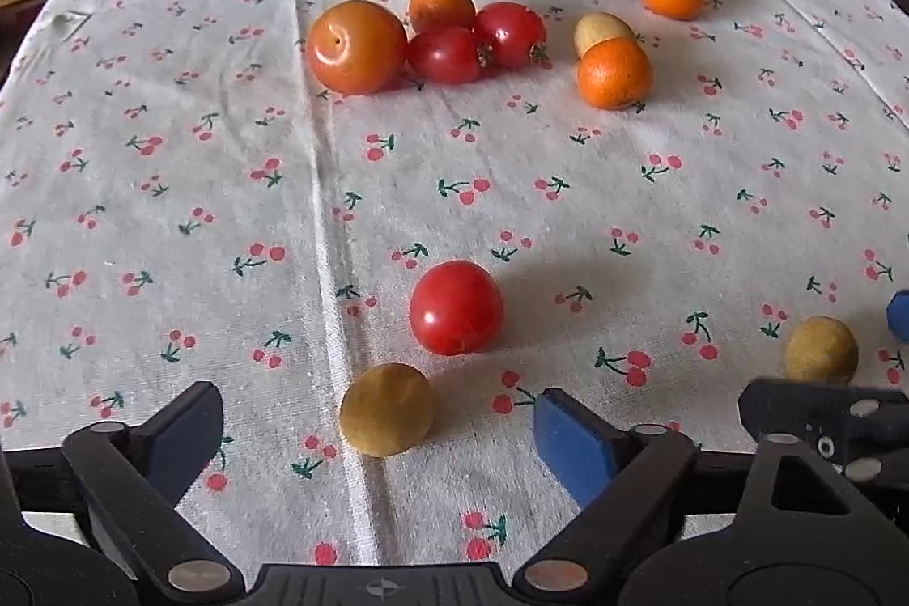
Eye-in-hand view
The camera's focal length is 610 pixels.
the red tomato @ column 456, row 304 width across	2.8 centimeters
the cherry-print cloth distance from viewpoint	23.3 centimeters
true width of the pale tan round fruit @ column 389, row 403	2.7 centimeters
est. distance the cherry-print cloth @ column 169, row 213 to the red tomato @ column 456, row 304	12.6 centimeters
